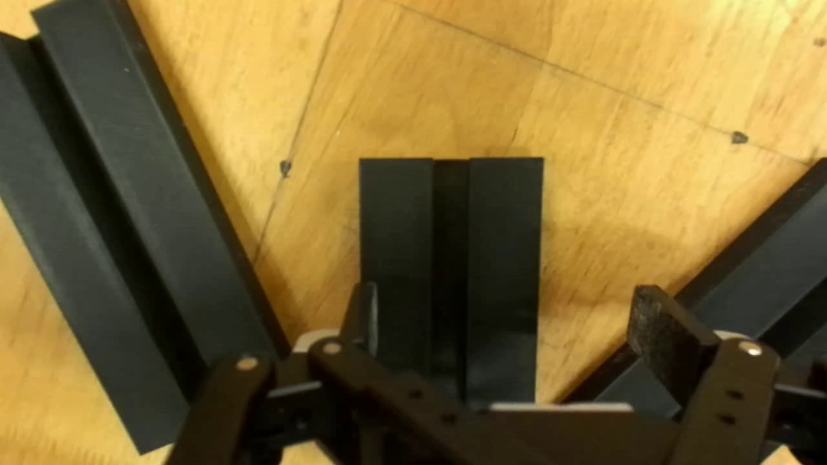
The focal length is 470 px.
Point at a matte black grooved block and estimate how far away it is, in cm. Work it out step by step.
Position in the image: (90, 33)
Endpoints: (121, 200), (201, 162)
Size in pixels = sqrt((201 - 121)**2 + (200 - 162)**2) = 89 px
True size ~ 2.9 cm
Depth = focal length * true size / size in pixels = 470 * 2.9 / 89 = 15.3 cm
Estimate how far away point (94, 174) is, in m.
0.167
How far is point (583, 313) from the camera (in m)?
0.184
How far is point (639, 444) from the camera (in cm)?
8.7
